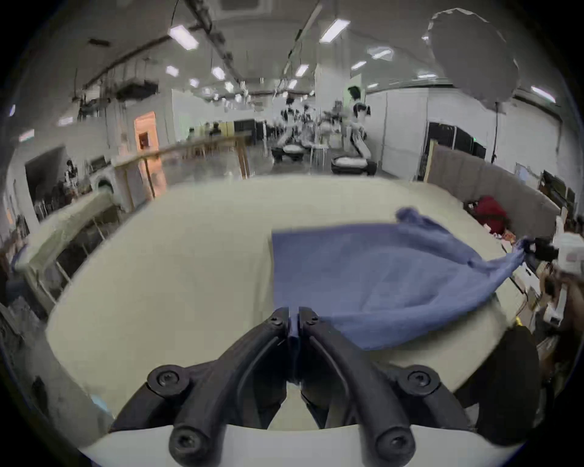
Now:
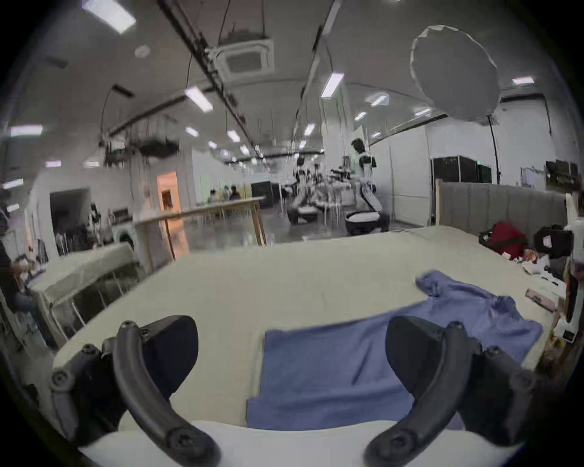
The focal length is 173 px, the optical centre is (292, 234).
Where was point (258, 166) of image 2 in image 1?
[242, 103]
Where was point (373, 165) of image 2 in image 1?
[368, 113]
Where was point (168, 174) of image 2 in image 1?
[146, 115]
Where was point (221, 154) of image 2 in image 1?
[203, 92]
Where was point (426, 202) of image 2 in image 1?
[416, 159]
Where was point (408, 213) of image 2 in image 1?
[397, 167]
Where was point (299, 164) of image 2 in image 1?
[288, 103]
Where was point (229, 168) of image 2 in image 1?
[210, 105]
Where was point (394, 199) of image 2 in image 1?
[384, 149]
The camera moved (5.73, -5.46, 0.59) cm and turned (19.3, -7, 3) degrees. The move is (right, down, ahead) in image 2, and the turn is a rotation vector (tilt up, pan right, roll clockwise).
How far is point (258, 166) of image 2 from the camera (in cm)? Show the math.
Match in image 1: (242, 103)
Lens distortion: too large to triangulate
Depth by eye ~ 764.0 cm
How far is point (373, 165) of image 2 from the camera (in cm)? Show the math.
Match in image 1: (368, 113)
Lens distortion: too large to triangulate
Depth by eye ~ 233.9 cm
